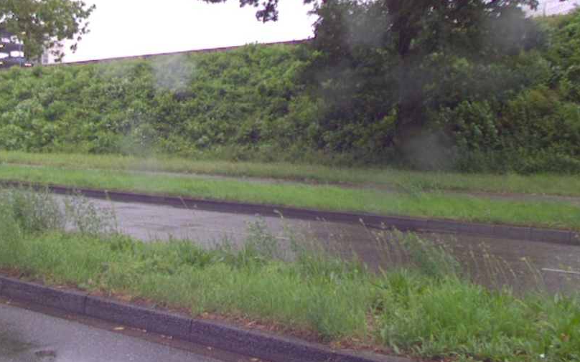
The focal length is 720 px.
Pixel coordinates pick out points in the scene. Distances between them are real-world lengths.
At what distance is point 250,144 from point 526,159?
431 inches

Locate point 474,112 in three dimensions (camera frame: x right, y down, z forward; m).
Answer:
(6.31, -2.43, 26.83)

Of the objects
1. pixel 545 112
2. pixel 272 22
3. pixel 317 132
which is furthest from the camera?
pixel 317 132

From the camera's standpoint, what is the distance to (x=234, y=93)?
3424 cm

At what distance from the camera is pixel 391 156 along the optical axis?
26014mm

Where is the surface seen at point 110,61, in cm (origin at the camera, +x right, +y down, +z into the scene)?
(-1111, -720, 4329)

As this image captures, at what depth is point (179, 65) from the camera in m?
38.6

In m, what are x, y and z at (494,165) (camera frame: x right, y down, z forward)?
(6.21, -0.54, 24.17)

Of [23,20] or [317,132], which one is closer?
[23,20]

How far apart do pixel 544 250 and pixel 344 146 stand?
1664 cm

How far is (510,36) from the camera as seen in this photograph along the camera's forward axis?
69.3 ft

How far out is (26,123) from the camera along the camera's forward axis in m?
38.4

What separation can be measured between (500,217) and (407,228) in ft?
4.61

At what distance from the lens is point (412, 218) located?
41.3 ft

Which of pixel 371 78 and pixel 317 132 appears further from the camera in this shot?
pixel 317 132

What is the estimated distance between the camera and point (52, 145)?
35630 millimetres

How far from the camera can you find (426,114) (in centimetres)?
2604

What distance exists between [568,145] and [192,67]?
19906 millimetres

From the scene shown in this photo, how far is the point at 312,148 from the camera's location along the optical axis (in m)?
28.5

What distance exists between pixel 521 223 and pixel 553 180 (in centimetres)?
1124

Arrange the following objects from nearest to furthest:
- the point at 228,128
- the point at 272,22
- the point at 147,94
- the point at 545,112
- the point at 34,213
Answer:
the point at 34,213 < the point at 272,22 < the point at 545,112 < the point at 228,128 < the point at 147,94

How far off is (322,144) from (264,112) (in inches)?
182
